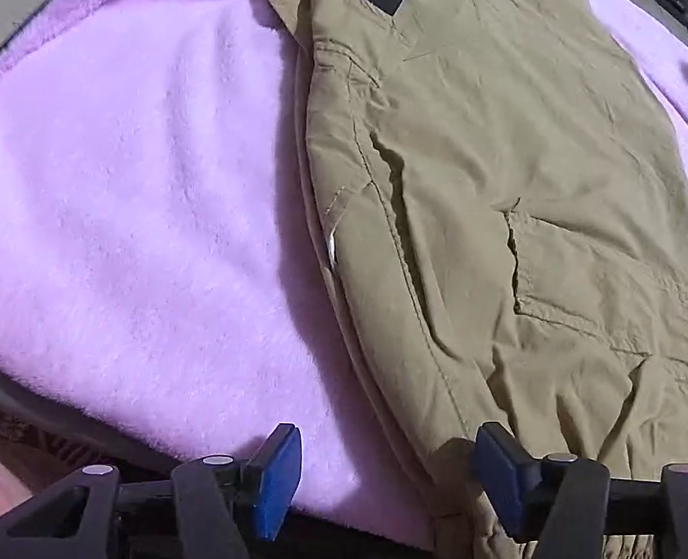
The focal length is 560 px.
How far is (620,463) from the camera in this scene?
0.19 meters

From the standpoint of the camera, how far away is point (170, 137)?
0.661 feet

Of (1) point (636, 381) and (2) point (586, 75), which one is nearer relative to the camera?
(1) point (636, 381)

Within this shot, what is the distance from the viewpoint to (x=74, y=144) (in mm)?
184

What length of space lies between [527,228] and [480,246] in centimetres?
3.5

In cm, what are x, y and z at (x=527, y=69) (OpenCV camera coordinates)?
(10.9, -12.9, 30.5)

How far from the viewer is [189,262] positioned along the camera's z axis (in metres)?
0.18

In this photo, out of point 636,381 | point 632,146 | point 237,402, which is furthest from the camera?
point 632,146

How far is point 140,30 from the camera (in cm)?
22.0

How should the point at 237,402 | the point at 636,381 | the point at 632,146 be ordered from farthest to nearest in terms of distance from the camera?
1. the point at 632,146
2. the point at 636,381
3. the point at 237,402

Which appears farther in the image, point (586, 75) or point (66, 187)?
point (586, 75)

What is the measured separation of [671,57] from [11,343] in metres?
0.65

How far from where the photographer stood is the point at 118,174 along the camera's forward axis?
186mm

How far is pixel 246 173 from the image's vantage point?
0.21 meters

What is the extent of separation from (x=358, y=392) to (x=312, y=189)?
7.7 cm

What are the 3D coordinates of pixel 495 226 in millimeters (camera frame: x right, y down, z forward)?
(64, -23, 227)

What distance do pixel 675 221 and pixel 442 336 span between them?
20.6 cm

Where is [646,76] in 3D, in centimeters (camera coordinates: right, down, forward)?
(27.9, -19.5, 43.9)

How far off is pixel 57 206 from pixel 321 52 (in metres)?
0.13

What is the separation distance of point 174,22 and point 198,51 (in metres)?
0.02

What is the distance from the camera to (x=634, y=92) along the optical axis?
355mm

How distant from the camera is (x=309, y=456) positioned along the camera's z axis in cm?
16.9

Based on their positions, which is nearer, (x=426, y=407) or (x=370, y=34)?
(x=426, y=407)
